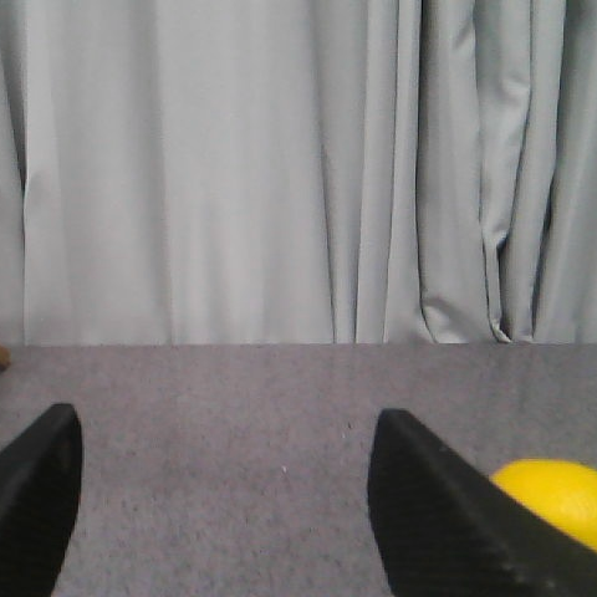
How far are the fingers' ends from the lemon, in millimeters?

approx. 315 millimeters

